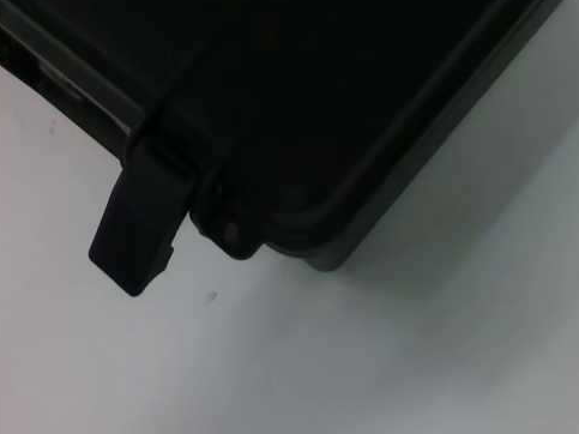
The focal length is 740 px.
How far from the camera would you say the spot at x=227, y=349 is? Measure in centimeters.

32.8 centimeters

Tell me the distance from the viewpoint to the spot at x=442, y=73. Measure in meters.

0.221 meters

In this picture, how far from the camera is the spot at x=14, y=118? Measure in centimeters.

37.3 centimeters

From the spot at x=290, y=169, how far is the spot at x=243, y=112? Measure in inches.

0.9 inches

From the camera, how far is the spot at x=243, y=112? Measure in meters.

0.224 meters

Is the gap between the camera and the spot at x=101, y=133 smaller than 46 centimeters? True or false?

True

